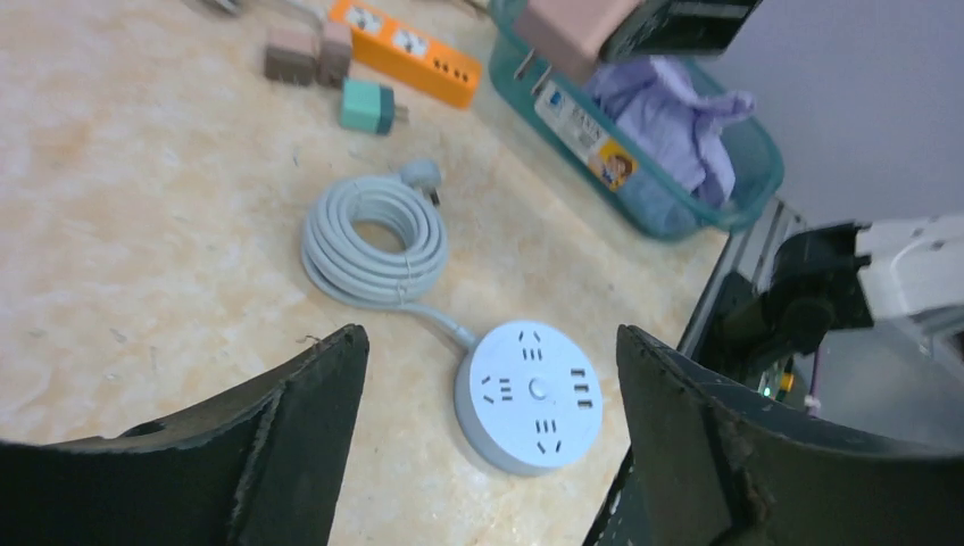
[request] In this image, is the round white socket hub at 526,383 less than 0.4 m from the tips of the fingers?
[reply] Yes
